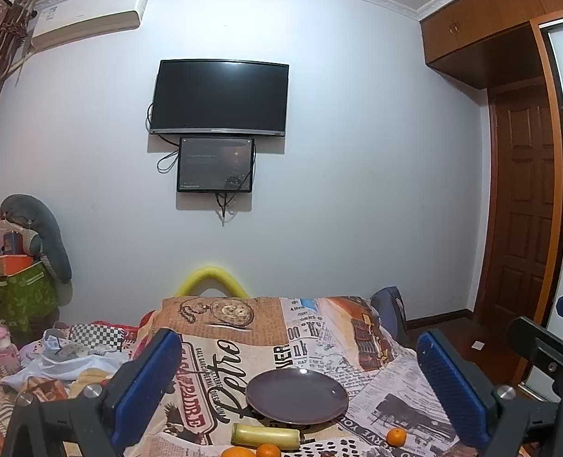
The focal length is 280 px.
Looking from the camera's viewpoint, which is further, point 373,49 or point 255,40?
point 373,49

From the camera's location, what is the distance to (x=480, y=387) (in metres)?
0.064

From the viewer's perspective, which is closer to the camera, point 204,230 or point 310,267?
point 204,230

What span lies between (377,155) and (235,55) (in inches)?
41.90

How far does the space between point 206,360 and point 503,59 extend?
89.85 inches

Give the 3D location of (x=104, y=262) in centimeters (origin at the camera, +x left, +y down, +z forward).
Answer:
(101.7, 17.1, 138.0)

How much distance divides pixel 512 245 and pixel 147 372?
7.757ft

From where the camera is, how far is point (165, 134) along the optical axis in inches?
53.85

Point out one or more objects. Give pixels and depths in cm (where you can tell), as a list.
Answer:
- wooden door (525, 202): 149.7 cm
- green bag (16, 296)
- dark purple plate (297, 396): 47.8 cm
- newspaper-print cloth (226, 358): 60.8 cm
- TV (219, 98): 137.8 cm

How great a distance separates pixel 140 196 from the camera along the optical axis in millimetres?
1404

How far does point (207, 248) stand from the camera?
4.982 feet

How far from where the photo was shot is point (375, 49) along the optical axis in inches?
62.86

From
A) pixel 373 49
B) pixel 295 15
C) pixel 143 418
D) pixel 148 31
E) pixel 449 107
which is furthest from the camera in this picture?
pixel 449 107

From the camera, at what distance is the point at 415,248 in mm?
1821

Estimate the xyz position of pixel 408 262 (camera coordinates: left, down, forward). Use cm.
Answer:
(-88.0, 22.9, 182.1)

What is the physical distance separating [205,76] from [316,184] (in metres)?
0.889

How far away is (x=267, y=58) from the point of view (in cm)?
146.6

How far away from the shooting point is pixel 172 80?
1306 millimetres
